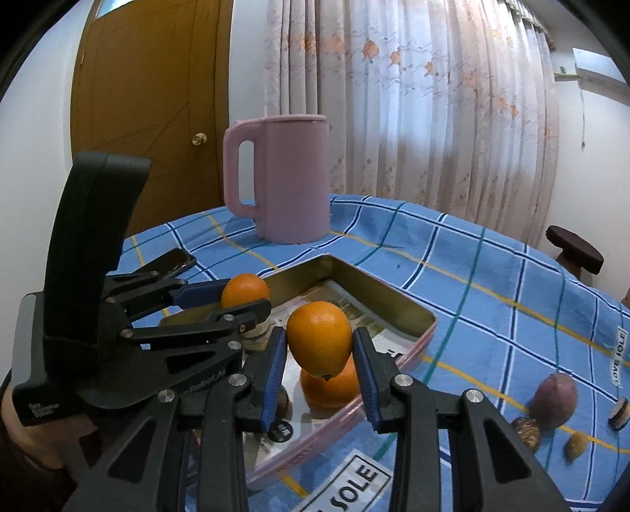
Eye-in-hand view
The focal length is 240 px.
Prompt: Quick check: how far is the spot at (340, 355) from the spot at (258, 189) (cm)? No need to be exact. Answer in JSON.
Response: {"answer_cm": 34}

Prompt: What's the distance from my viewpoint to the spot at (256, 142) (cm)? No need to be exact. Answer in JSON.
Response: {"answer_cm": 34}

Prompt: How much distance separates the camera from the spot at (340, 355) (cm)? No need to be exact. Answer in JSON.
Response: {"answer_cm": 11}

Prompt: Find the distance between the spot at (409, 239) and the camera. Give it in cm. No need to be exact. Answer in JSON.
Response: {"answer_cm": 37}

Prompt: Distance from camera to the spot at (258, 189) minus distance to the spot at (189, 272): what is it (cm)? No need to be exact. Answer in JSON.
Response: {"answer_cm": 6}

Prompt: whats closer to the camera the spot at (366, 83) or the spot at (456, 442)
Answer in JSON.
Response: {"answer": "spot at (456, 442)"}

Prompt: Estimate the distance that separates the spot at (456, 442) and the spot at (256, 142). Give it in cm. No need to be exact. Answer in JSON.
Response: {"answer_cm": 41}

